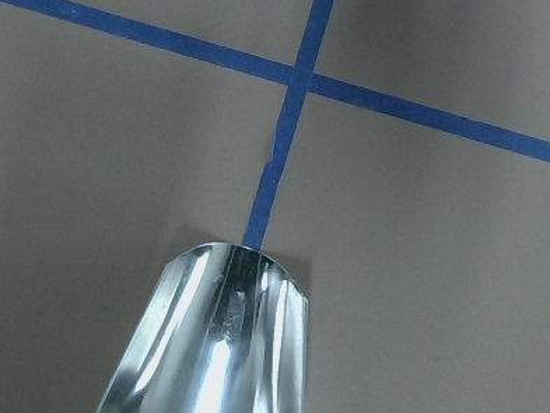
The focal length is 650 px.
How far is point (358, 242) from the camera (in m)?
0.33
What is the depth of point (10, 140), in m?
0.32
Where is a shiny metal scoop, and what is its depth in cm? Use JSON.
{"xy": [199, 408], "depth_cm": 29.4}
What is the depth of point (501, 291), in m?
0.33
